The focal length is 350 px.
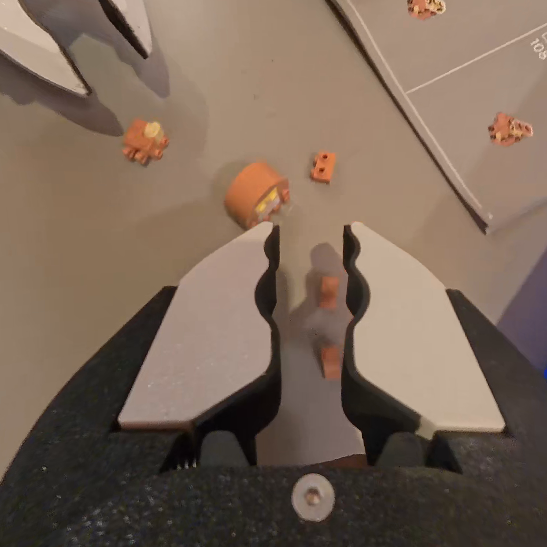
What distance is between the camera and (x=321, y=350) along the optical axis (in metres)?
0.19

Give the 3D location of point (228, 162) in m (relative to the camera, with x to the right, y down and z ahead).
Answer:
(-0.025, -0.067, 0.210)

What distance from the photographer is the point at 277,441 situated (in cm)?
18.4

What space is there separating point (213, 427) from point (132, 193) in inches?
7.04

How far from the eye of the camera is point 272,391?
0.07 metres

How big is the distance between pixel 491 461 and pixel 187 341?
0.203ft

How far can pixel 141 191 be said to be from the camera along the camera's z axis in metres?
0.21

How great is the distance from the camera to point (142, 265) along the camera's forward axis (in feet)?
0.68

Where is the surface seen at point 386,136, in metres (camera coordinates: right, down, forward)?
(0.068, -0.083, 0.201)

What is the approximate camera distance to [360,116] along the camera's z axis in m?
0.20

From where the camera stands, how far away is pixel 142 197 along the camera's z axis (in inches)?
8.38

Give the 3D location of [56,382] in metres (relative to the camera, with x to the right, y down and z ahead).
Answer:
(-0.110, 0.055, 0.202)

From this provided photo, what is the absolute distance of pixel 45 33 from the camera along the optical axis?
15.5 centimetres

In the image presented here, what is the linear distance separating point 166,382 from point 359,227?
0.08 metres

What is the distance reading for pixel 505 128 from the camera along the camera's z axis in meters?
0.19
